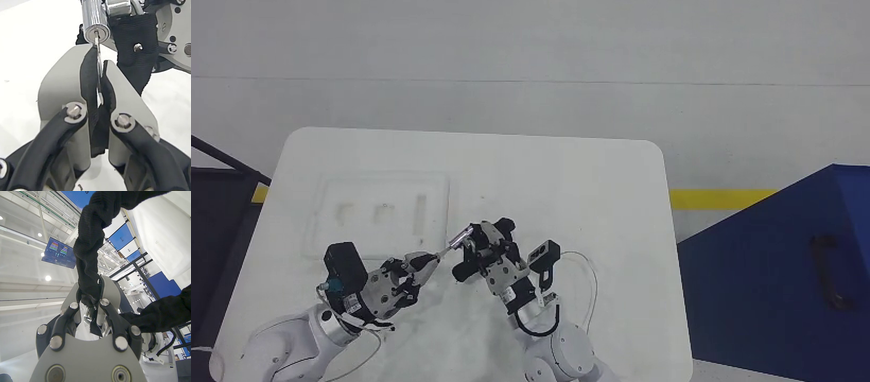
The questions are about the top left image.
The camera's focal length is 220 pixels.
Of the surface at (28, 10) and the silver cylinder lock at (93, 14), which sits deeper in the scene? The surface at (28, 10).
What's the spatial distance between the surface at (28, 10) and the silver cylinder lock at (93, 14) in centimetres? About 42.8 cm.
How much extra depth does the surface at (162, 10) have over the surface at (70, 165) in centimetres? About 9.1 cm.
The surface at (103, 74) and the surface at (50, 8): which one is nearer to the camera? The surface at (103, 74).
